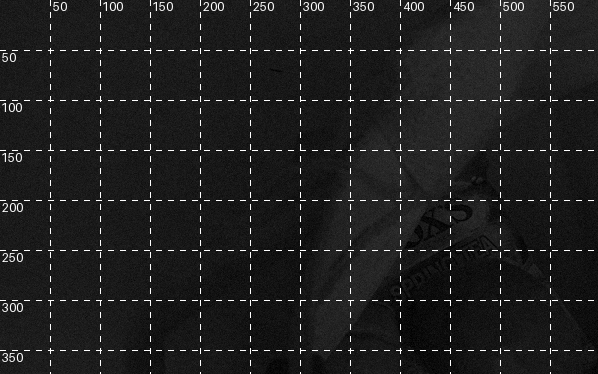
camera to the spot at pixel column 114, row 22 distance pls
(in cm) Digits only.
36.0
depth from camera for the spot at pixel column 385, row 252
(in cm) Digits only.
10.3
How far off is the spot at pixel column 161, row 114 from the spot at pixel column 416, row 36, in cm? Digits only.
30.0
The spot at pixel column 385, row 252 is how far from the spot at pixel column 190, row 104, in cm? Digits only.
29.4
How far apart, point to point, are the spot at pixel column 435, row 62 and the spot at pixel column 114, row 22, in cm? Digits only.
36.6
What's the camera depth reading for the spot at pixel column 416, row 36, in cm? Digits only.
8.5
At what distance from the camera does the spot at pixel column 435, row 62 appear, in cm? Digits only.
8.4
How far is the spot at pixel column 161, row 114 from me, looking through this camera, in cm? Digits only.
34.4
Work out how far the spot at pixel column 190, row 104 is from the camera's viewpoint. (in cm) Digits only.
35.5
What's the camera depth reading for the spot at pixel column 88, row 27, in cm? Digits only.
35.0
